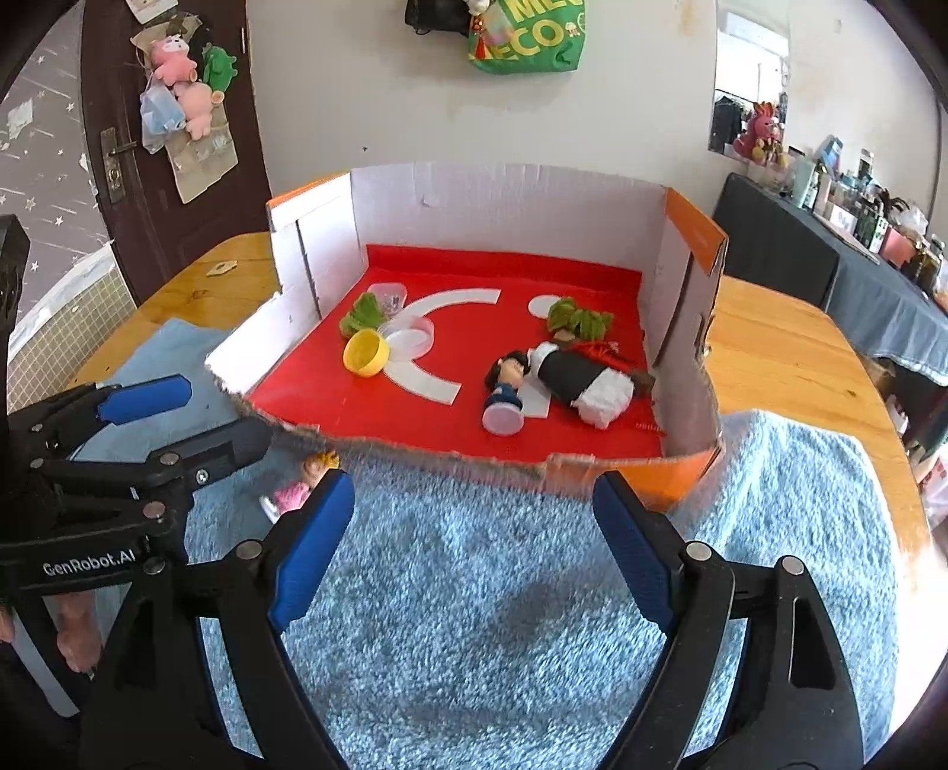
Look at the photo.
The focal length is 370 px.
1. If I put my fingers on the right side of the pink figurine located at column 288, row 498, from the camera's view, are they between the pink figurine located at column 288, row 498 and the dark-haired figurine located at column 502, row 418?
yes
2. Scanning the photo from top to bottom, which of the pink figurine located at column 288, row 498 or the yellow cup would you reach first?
the yellow cup
